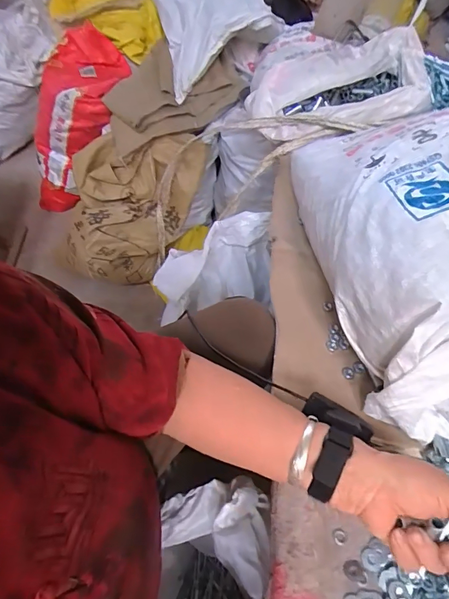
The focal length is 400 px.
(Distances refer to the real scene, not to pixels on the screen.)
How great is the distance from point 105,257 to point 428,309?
0.886m

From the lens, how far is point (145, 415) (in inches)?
13.55

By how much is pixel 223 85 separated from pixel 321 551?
41.10 inches

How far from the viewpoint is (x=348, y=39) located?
0.916 m

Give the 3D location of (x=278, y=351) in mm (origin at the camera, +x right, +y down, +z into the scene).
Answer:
(70, 67, 516)

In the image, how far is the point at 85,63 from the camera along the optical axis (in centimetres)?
103.9

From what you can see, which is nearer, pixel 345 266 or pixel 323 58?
pixel 345 266

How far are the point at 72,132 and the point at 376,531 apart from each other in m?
1.117

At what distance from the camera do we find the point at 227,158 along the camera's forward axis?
41.58 inches

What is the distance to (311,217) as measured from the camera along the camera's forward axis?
1.902 ft

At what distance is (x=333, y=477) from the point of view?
1.154ft

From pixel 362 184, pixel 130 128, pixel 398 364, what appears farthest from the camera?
pixel 130 128

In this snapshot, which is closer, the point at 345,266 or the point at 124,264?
the point at 345,266

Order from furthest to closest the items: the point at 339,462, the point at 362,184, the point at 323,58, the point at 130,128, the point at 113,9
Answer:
1. the point at 113,9
2. the point at 130,128
3. the point at 323,58
4. the point at 362,184
5. the point at 339,462

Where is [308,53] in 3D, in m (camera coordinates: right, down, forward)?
(0.190, -0.559, 0.904)

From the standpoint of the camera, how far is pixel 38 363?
24.0cm

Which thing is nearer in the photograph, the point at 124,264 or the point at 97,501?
the point at 97,501

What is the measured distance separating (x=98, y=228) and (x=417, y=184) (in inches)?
33.47

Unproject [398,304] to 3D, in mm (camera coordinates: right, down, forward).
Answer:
(170, 5, 391)

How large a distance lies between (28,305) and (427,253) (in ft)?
1.105

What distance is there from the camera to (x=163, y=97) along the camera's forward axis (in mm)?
1009

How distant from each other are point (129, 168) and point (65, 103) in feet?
0.756

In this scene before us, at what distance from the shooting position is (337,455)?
1.168 ft
